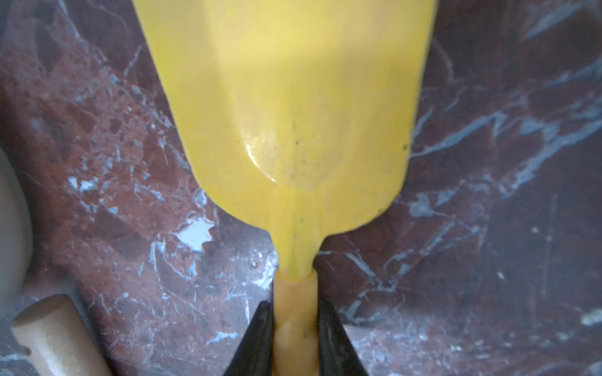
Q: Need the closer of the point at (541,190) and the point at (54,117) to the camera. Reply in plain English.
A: The point at (541,190) is in front.
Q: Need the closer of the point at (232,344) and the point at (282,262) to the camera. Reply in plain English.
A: The point at (282,262) is in front.
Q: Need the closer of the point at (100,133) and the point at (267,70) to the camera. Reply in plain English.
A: The point at (267,70) is in front.
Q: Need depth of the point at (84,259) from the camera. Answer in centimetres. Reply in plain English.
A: It's roughly 12.2 cm from the lens.
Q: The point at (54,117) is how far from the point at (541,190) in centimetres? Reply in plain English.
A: roughly 20.0 cm
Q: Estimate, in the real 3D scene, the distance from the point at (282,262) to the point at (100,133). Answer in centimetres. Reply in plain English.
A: Around 10.1 cm.
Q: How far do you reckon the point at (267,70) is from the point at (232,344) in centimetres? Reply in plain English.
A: Close to 12.5 cm.
